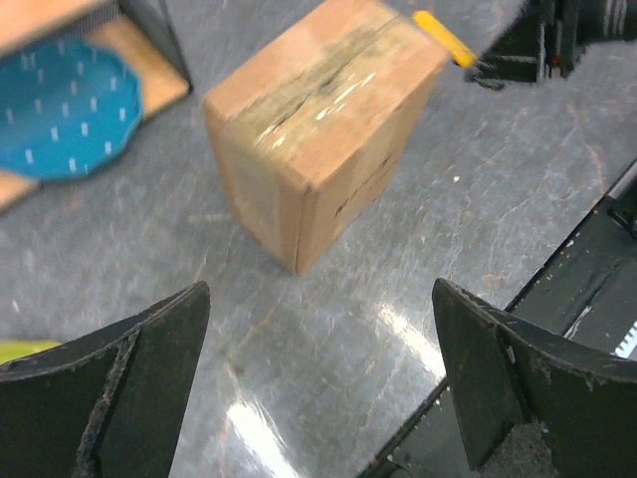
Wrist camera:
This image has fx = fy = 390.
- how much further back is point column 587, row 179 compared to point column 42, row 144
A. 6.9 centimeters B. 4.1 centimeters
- A
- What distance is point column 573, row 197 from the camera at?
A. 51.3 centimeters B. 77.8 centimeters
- A
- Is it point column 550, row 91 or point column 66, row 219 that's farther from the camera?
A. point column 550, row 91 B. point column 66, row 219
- A
